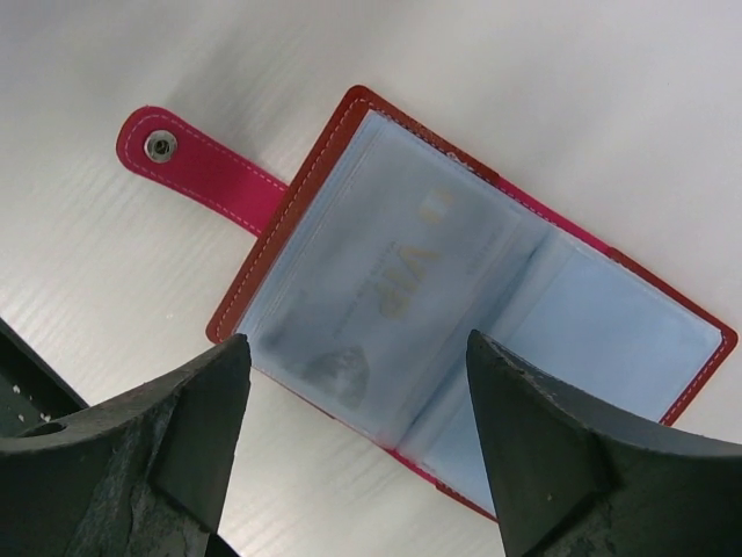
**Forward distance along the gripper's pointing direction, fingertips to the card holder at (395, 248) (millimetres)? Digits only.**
26

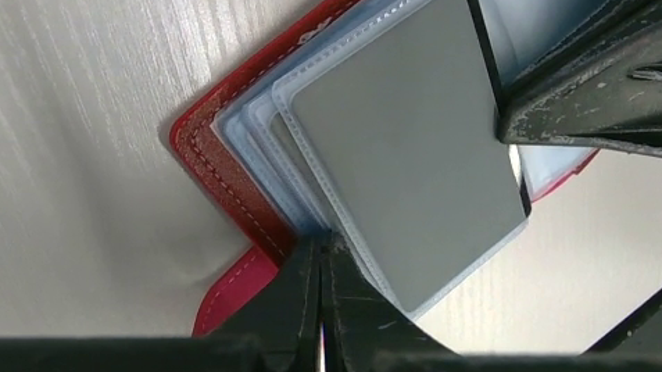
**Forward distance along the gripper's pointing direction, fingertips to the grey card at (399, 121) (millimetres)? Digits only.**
21

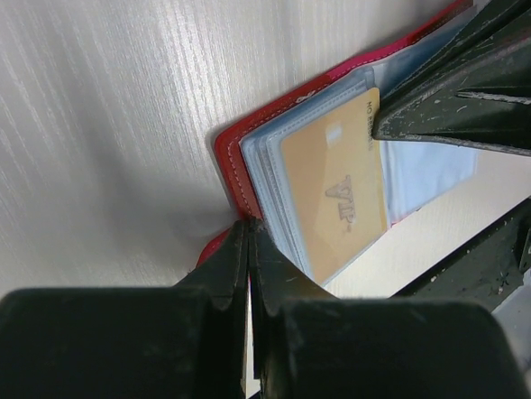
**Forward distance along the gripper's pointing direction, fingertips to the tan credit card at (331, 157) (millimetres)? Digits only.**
26

